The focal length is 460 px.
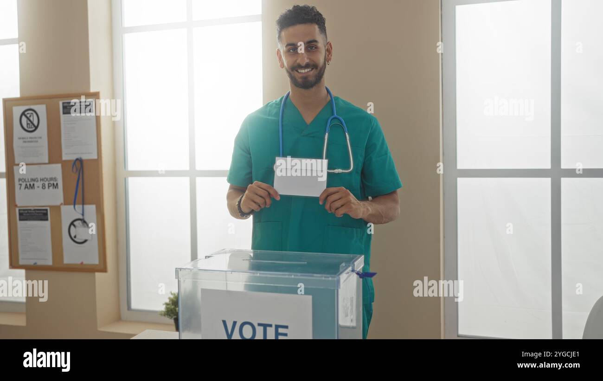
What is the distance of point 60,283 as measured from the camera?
2850 millimetres

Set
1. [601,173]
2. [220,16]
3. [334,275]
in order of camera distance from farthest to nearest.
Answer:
1. [220,16]
2. [601,173]
3. [334,275]

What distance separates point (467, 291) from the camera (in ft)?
7.85

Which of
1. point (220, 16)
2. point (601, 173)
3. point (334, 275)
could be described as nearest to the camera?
point (334, 275)

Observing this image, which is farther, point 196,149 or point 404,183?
point 196,149

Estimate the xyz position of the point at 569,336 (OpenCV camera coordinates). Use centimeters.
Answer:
(132, 72, 227)

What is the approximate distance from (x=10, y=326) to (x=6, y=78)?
1624 mm

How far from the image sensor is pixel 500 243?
233cm

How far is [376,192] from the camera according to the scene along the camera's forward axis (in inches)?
69.5

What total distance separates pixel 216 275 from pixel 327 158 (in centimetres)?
93

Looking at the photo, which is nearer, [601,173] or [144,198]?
[601,173]

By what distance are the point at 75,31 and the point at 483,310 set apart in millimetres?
2799

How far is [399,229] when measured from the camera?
2.29 m

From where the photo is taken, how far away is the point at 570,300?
2252 millimetres

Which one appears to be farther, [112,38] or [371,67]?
[112,38]

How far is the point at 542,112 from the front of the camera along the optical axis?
88.9 inches

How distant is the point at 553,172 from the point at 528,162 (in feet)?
0.40

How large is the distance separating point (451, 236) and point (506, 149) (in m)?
0.52

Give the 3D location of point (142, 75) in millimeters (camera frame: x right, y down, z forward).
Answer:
(-1002, -724, 2893)

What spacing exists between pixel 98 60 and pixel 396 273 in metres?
2.14

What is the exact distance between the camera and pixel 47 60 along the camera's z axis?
2789 millimetres

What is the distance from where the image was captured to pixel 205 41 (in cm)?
276

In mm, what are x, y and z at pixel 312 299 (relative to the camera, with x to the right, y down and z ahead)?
(19, 186, 786)
